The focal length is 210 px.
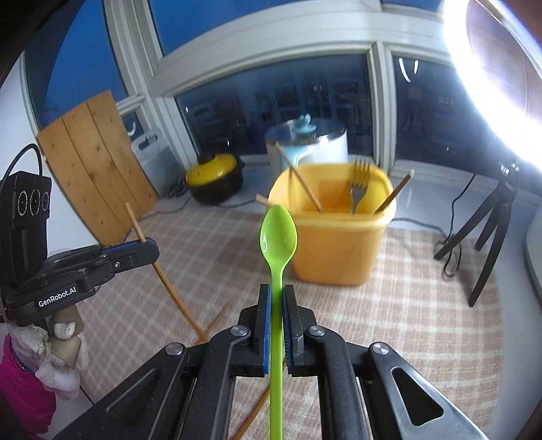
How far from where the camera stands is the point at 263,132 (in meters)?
0.586

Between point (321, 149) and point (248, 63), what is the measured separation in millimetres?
325

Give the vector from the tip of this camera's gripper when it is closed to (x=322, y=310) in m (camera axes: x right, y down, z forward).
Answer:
(0.069, 0.068, 0.142)

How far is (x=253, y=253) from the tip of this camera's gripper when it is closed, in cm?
25.0

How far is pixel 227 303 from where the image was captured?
0.312 metres

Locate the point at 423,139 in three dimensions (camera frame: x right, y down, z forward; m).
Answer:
(0.394, -0.250, 0.398)

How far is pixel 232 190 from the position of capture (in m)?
0.516

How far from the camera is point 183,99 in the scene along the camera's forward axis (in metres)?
0.570

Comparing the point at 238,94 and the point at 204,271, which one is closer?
the point at 204,271

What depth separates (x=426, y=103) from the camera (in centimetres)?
32.3

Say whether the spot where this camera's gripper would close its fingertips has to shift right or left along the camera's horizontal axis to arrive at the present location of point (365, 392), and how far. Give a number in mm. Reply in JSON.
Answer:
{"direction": "right", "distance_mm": 33}

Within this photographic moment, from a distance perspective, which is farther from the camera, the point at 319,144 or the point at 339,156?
the point at 339,156

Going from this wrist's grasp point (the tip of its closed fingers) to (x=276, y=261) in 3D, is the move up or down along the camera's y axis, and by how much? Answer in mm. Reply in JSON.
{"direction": "up", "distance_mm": 20}

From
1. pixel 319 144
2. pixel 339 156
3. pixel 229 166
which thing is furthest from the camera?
pixel 229 166

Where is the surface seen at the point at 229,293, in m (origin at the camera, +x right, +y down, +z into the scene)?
(-0.070, 0.095, 0.325)

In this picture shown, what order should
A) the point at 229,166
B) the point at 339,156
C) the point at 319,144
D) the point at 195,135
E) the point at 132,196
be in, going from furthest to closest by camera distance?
the point at 195,135, the point at 132,196, the point at 229,166, the point at 339,156, the point at 319,144

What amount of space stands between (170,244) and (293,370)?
0.461 m

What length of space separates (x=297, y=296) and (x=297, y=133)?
11.90 inches

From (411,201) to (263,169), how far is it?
42.8 cm

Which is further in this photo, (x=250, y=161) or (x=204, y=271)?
(x=250, y=161)

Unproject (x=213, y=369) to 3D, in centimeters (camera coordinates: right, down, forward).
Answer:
(-2.0, 4.5, 5.7)

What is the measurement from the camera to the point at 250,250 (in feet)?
1.257

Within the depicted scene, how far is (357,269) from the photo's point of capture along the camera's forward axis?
25.0 cm

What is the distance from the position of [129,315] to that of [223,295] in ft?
0.715

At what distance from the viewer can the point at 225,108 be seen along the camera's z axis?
56.2cm

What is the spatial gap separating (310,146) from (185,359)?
0.349 metres

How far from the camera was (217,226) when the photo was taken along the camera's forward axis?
1.505ft
